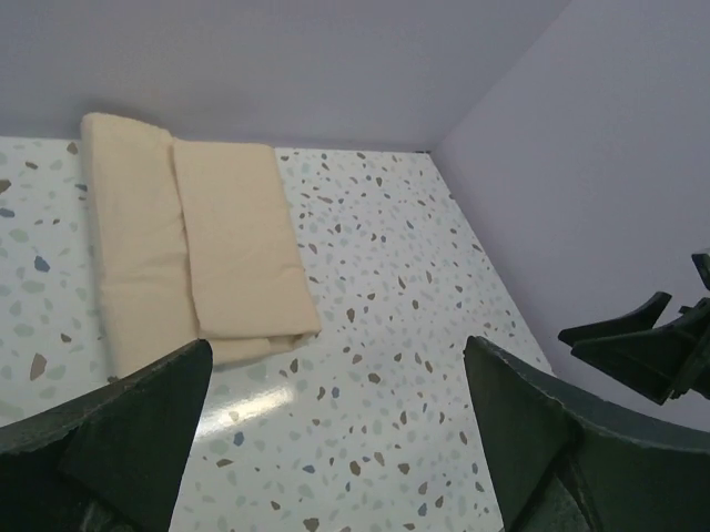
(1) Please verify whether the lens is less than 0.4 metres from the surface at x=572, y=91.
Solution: no
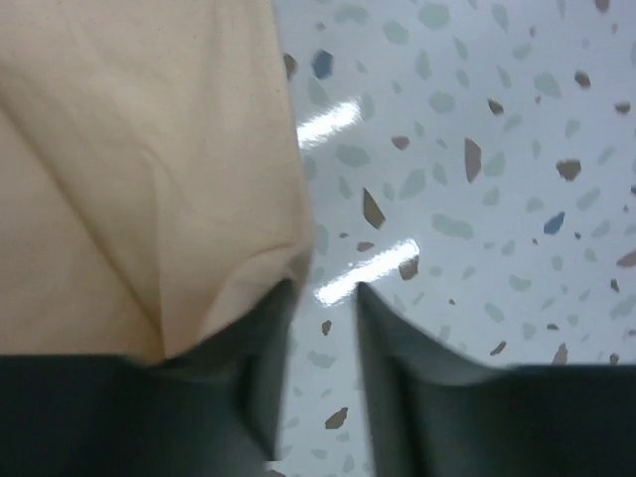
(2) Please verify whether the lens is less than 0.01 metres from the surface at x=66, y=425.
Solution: no
